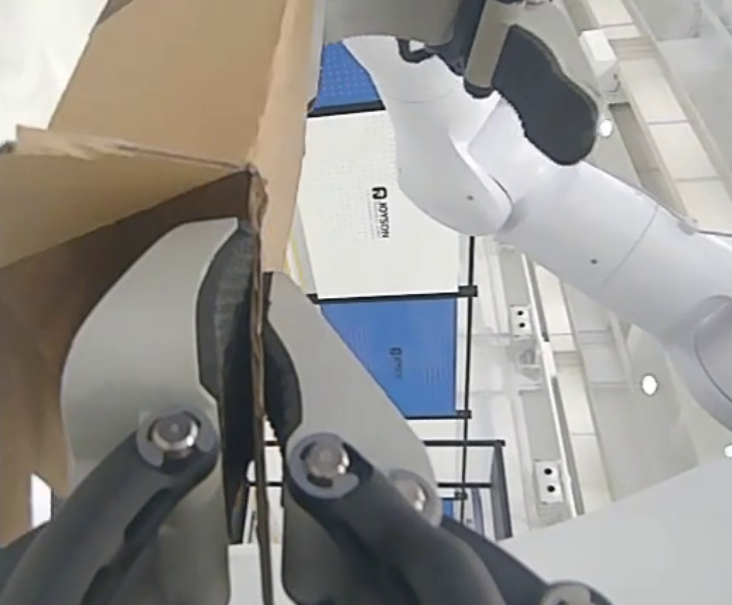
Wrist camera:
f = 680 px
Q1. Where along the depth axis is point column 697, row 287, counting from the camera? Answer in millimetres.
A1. 558 mm.

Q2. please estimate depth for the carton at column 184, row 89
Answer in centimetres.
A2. 12.2 cm.

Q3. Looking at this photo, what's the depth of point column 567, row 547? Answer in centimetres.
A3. 46.6 cm.

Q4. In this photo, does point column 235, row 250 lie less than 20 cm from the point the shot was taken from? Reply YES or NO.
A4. YES.

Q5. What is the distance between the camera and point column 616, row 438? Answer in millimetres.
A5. 5564 mm.

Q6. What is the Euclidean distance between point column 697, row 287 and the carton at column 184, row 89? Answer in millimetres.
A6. 522 mm.

